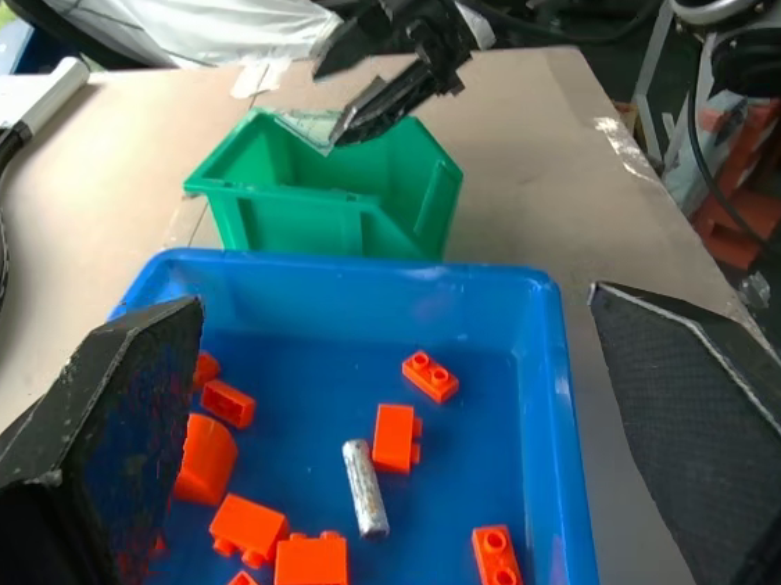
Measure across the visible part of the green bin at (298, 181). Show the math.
Real size ≈ 18.8 cm
Edges: (191, 175), (458, 190)
Apparent size = √((458 - 191)² + (190 - 175)²) = 267 px
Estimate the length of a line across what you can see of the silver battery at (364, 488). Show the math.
Real size ≈ 4.6 cm
Edges: (352, 439), (376, 538)
Apparent size = √((376 - 352)² + (538 - 439)²) = 102 px
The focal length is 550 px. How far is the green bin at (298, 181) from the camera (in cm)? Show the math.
Depth = focal length × real size / apparent size = 550 × 18.8 / 267 = 38.7 cm
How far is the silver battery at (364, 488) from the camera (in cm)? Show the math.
Depth = focal length × real size / apparent size = 550 × 4.6 / 102 = 24.8 cm
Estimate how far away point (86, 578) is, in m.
0.063
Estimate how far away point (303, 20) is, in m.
0.916
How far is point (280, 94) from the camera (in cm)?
61.8
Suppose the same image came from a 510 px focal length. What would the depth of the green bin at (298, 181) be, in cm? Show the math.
Depth = focal length × real size / apparent size = 510 × 18.8 / 267 = 35.9 cm
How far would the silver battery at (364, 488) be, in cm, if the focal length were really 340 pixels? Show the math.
Depth = focal length × real size / apparent size = 340 × 4.6 / 102 = 15.3 cm
